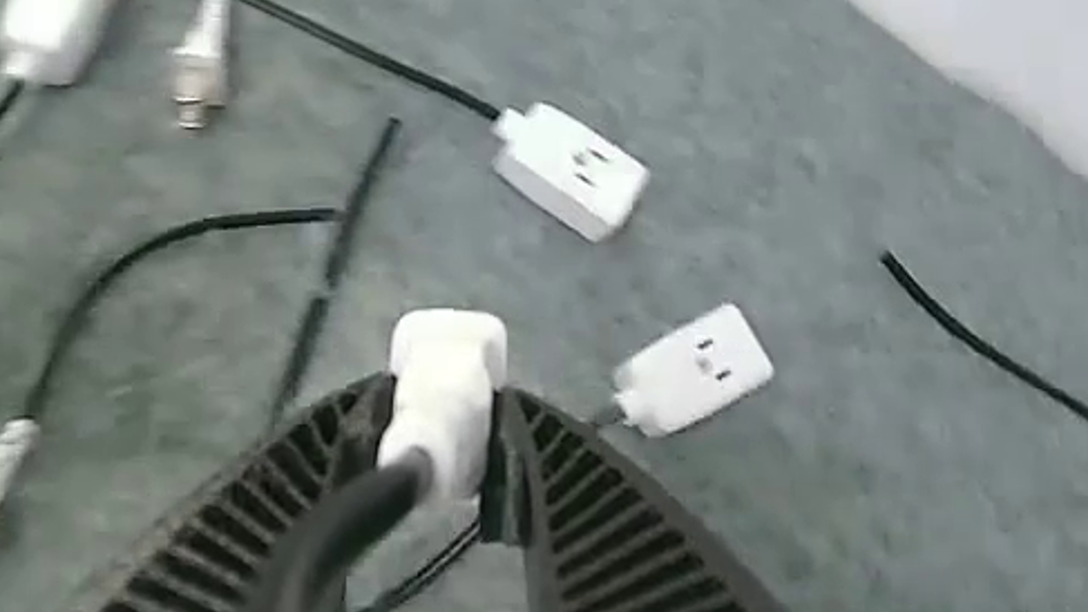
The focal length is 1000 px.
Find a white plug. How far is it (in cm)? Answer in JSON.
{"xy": [557, 159], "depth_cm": 36.1}
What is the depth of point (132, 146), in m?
0.335
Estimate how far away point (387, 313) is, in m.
0.340
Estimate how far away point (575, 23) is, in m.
0.414
